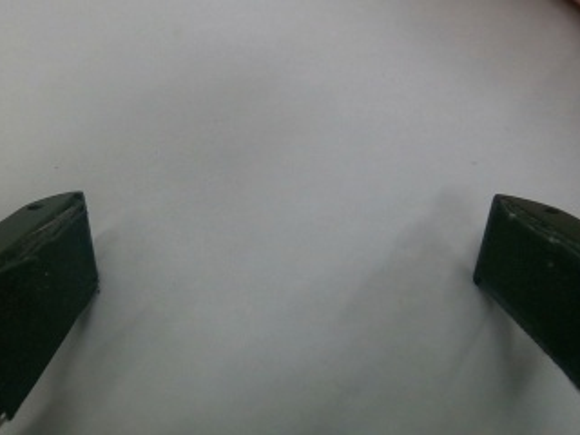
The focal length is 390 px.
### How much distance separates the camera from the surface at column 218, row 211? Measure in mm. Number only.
95

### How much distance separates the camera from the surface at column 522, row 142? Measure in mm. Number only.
113

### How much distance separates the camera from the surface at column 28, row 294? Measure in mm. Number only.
60

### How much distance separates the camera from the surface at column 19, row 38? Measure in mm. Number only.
109

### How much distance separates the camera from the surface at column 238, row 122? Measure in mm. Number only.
105

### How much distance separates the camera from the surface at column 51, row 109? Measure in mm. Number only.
101

